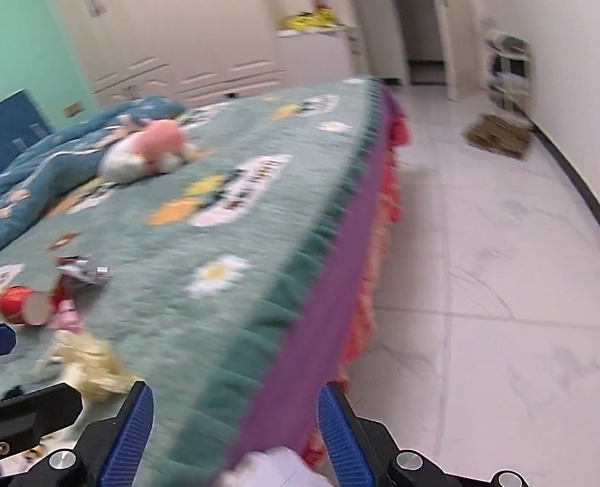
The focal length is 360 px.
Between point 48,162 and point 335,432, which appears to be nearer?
point 335,432

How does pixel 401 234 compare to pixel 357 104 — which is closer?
pixel 357 104

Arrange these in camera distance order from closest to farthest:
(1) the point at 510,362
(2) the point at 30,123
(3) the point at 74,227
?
(3) the point at 74,227
(1) the point at 510,362
(2) the point at 30,123

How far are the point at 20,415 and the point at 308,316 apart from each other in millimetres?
345

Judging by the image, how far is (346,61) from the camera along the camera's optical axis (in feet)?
6.604

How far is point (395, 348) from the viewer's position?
0.930 m

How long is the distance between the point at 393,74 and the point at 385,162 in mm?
2857

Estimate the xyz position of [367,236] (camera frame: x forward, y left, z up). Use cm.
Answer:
(73.6, -13.7, 1.6)

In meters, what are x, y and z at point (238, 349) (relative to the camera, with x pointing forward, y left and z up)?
(0.324, 0.056, -0.098)

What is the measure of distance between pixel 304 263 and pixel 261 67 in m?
2.088

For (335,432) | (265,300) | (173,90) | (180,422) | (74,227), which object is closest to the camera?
(335,432)

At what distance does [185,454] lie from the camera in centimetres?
23.6

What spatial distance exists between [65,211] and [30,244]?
165 mm

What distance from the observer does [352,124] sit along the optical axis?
0.874 m

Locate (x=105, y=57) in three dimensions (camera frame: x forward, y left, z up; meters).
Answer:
(2.298, 1.415, 1.536)

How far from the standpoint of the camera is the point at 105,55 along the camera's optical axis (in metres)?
2.282

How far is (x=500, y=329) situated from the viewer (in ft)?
2.995

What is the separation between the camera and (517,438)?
648 millimetres

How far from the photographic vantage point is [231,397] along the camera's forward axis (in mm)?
286

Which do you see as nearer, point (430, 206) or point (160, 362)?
point (160, 362)

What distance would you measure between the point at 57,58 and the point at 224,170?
257.3 cm

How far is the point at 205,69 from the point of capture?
2.244 meters

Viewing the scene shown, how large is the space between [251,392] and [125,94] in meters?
2.879
